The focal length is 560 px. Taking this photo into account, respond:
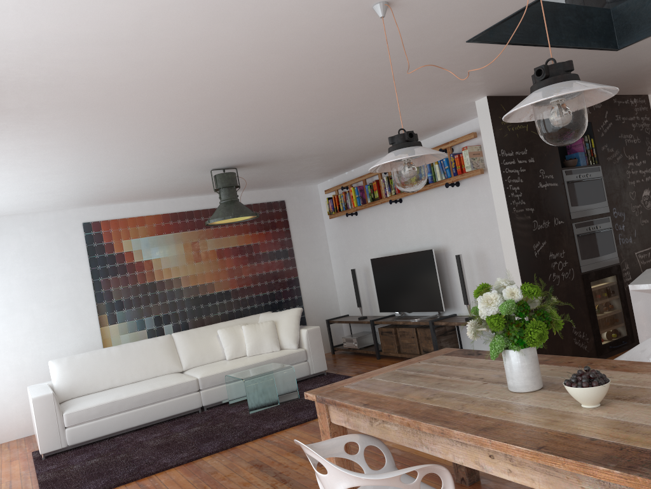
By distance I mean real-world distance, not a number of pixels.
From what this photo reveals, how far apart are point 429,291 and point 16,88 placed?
4.66 metres

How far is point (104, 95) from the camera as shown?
3205mm

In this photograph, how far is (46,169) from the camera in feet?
15.3

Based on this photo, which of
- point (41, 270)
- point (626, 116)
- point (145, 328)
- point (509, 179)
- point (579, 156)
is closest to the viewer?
point (509, 179)

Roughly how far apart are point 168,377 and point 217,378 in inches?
21.9

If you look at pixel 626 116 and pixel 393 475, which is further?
pixel 626 116

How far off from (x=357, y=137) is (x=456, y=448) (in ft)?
13.3

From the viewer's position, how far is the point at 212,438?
16.0ft

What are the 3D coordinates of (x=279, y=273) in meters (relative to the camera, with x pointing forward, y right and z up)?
(8.08, -0.66, -0.41)

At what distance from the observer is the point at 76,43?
2.51m

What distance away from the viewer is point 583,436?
163cm

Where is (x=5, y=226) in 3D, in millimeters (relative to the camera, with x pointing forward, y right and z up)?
(6455, -3665, 207)

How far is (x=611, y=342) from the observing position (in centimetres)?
529

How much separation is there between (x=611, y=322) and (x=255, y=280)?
14.7 feet

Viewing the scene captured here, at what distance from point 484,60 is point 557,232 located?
1996 millimetres

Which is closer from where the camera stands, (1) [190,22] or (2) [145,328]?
(1) [190,22]

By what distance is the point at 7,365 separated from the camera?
6314mm

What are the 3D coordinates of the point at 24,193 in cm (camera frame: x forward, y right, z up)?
(548, -292, 49)

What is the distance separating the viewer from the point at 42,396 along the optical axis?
5187 millimetres

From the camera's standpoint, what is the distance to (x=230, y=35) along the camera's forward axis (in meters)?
2.71

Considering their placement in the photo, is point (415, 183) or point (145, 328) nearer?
point (415, 183)

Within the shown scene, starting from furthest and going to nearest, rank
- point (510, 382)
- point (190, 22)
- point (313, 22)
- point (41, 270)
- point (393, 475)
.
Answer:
point (41, 270) > point (313, 22) > point (190, 22) > point (510, 382) > point (393, 475)

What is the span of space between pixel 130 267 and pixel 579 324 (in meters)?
5.16
